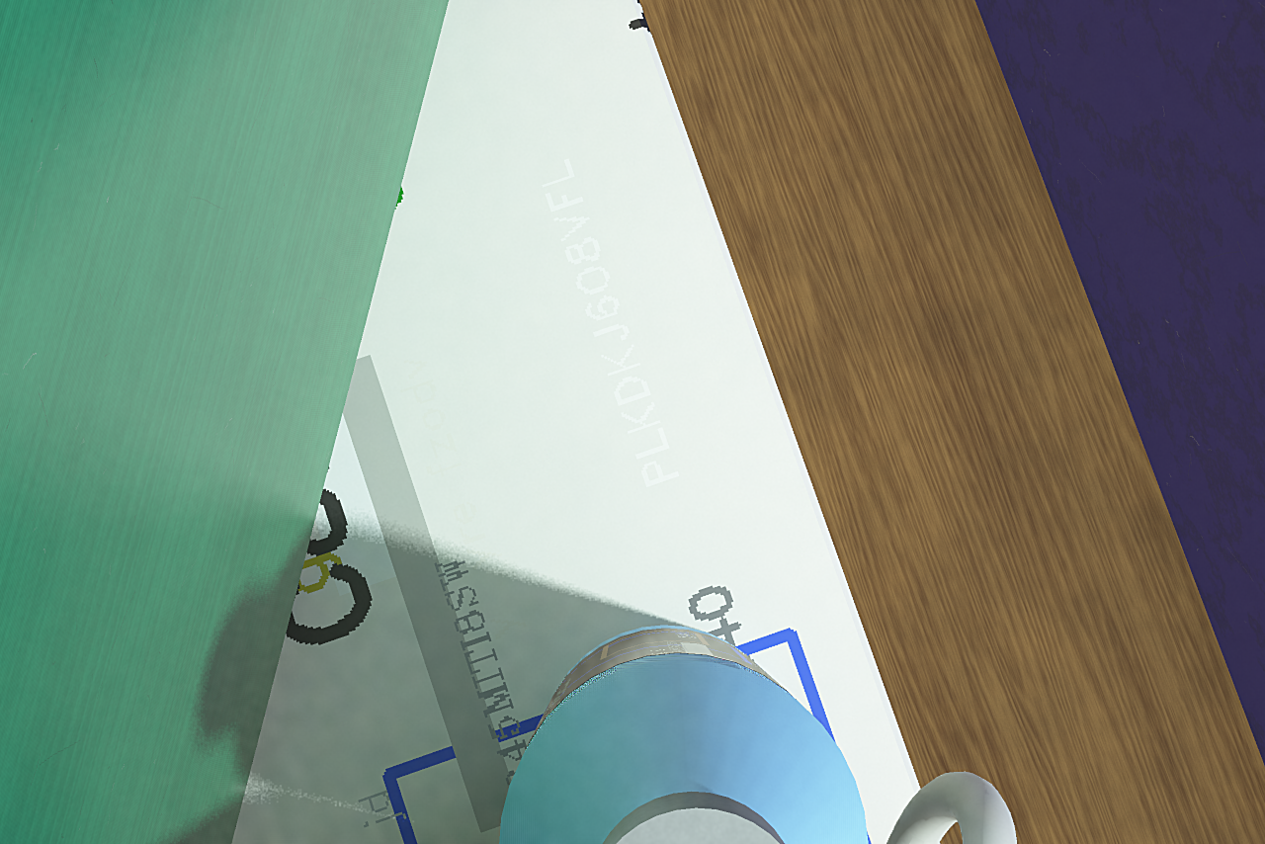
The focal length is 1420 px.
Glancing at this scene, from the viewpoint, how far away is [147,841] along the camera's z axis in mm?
274

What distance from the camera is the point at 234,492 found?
27.6cm

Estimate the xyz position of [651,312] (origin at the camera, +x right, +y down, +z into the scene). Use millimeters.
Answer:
(5, -27, 356)

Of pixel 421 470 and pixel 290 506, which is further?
pixel 421 470

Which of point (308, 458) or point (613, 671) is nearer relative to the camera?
point (613, 671)

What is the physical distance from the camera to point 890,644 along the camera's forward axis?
1014mm

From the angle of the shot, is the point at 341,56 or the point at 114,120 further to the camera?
the point at 341,56

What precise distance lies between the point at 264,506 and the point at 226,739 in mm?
56

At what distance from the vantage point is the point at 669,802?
0.193 meters

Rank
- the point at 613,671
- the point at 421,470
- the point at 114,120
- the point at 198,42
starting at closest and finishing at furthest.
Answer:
1. the point at 114,120
2. the point at 198,42
3. the point at 613,671
4. the point at 421,470

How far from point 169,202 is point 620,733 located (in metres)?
0.105

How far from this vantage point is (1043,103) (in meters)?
0.996

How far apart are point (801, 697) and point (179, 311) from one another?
0.188 metres

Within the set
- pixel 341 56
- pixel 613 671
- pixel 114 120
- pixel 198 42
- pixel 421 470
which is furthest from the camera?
pixel 421 470

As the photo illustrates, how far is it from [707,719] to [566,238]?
16.7 centimetres

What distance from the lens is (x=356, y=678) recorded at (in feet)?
1.141

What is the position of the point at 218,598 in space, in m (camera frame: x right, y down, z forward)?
(-0.082, 0.035, 0.283)

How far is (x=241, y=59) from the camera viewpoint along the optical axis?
22.4cm

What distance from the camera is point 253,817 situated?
13.57 inches

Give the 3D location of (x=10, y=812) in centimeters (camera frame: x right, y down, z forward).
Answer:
(-8.9, 5.6, 20.3)

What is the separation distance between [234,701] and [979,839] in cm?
16.2

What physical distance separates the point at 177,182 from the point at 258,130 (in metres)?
0.034

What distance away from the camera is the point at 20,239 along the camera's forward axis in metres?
0.165
